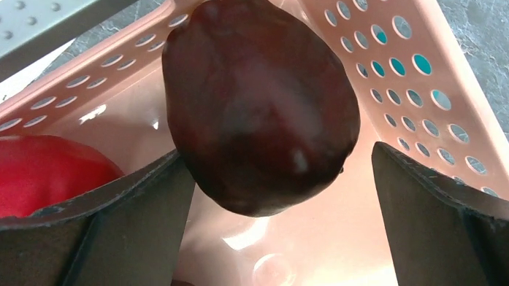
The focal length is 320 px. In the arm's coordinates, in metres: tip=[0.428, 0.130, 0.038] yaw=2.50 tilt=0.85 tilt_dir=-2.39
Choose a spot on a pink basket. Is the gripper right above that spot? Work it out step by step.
Pink basket: at (366, 4)
Spot straight below the gripper: (285, 151)
Gap right in the image ≈ 0.028 m
Gap up in the image ≈ 0.062 m
Image right, in the arm's axes = (cos(yaw), sin(yaw)) = (cos(2.50), sin(2.50)) = (-0.801, 0.598)
Image up, in the arm's axes = (-sin(yaw), cos(yaw)) = (-0.598, -0.801)
Move = gap right × image right + gap up × image up = 0.028 × (-0.801, 0.598) + 0.062 × (-0.598, -0.801) = (-0.060, -0.033) m
Target = tip + move = (0.428, 0.130) + (-0.060, -0.033) = (0.368, 0.097) m
Length of the move = √((-0.060)² + (-0.033)²) = 0.068 m
Lined up (within 0.02 m)? 0.068 ≥ 0.02, so no
